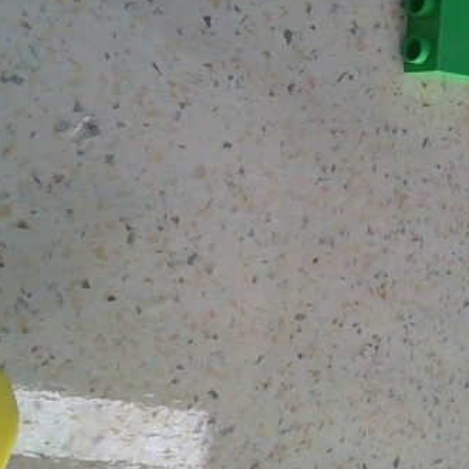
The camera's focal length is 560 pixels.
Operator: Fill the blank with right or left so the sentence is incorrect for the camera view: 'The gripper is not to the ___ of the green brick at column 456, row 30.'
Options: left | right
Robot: left
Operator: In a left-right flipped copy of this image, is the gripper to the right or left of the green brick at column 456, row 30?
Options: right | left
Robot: right
